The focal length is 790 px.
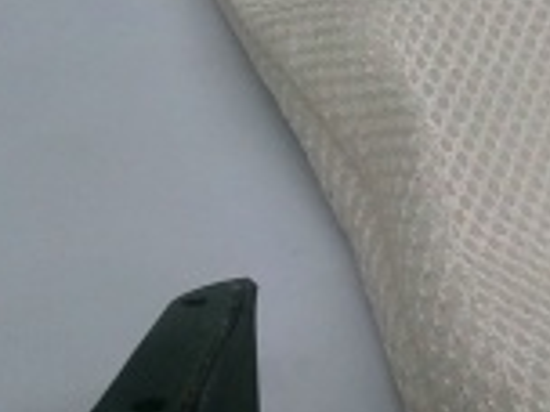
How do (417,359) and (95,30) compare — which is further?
(95,30)

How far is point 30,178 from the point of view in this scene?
0.173 m

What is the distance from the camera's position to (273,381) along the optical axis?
0.449 ft

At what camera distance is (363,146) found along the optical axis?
17.2 centimetres

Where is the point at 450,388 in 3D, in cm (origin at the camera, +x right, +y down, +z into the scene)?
(3.0, 3.2, 13.1)

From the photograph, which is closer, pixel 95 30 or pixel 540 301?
pixel 540 301

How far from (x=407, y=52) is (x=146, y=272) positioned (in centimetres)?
7.5

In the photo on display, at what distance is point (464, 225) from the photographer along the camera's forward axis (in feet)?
0.526

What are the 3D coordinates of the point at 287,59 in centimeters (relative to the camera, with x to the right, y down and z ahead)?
(0.4, -3.3, 18.6)

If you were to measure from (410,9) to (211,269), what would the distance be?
7.7 cm

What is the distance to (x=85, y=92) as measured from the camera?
194mm

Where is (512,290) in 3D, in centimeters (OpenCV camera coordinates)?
(4.7, 1.7, 14.9)

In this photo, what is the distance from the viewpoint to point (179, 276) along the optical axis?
154 millimetres

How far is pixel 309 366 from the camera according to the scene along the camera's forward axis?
0.138 meters

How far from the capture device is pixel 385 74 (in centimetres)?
17.3

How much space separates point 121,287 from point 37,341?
0.059 feet

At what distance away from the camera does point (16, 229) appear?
0.163m

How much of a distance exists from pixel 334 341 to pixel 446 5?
0.290ft

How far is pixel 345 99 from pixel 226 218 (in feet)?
0.123
